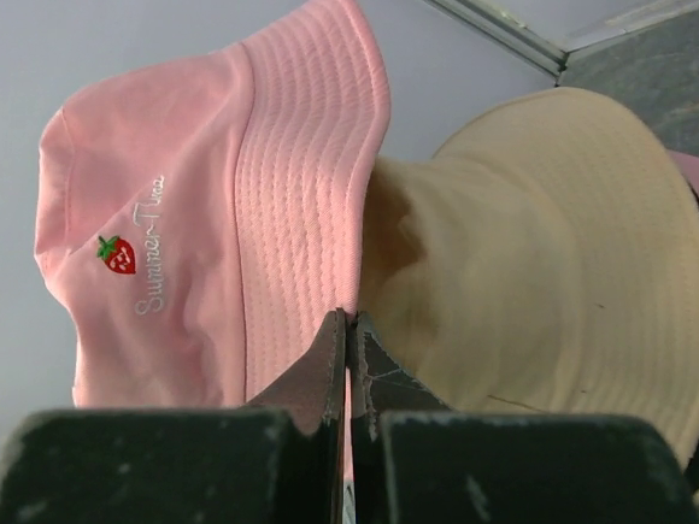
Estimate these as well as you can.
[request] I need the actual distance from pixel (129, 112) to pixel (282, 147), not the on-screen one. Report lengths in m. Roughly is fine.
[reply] approximately 0.10 m
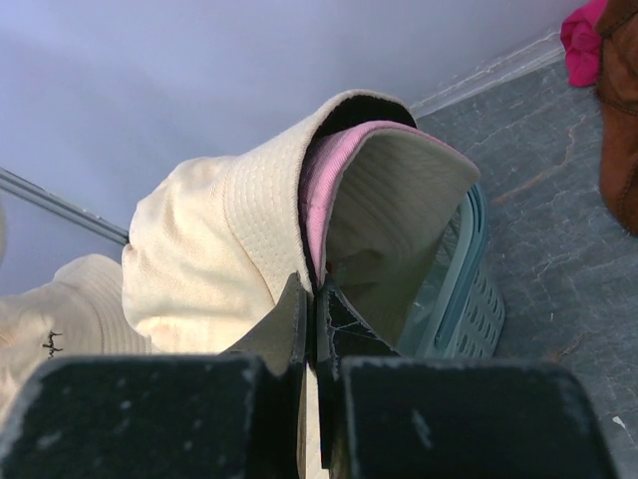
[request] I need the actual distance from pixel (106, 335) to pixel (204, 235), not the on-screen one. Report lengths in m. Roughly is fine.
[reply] approximately 0.30 m
